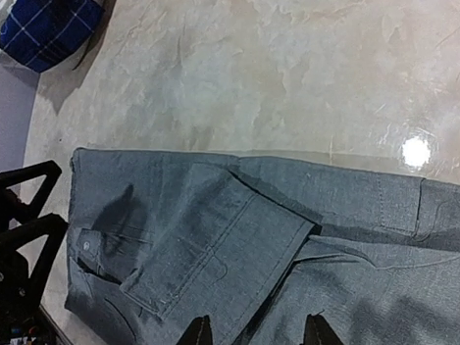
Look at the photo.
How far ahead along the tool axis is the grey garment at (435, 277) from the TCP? Approx. 0.048 meters
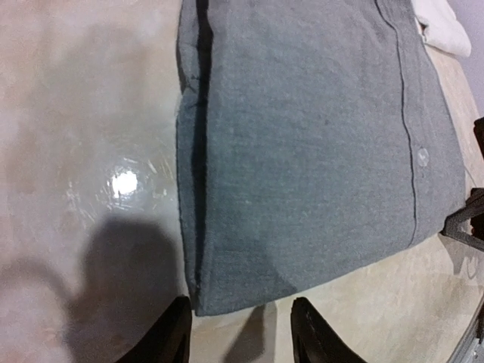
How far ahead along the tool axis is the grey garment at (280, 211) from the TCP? Approx. 0.035 meters
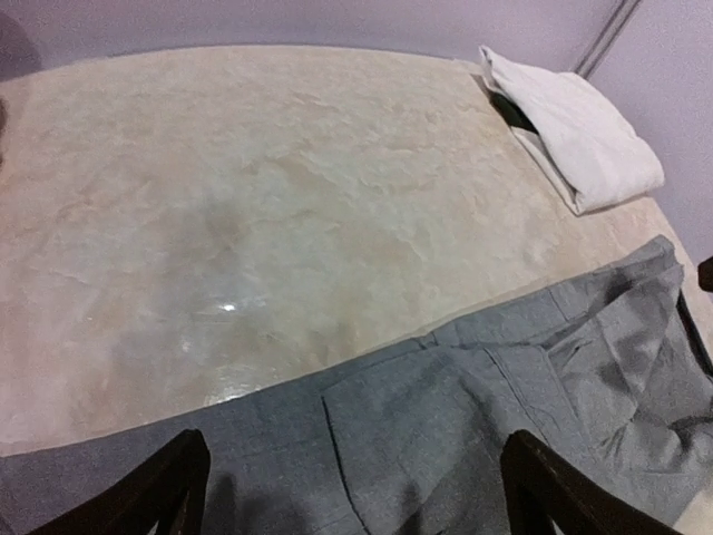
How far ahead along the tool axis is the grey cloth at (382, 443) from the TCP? Approx. 0.072 meters
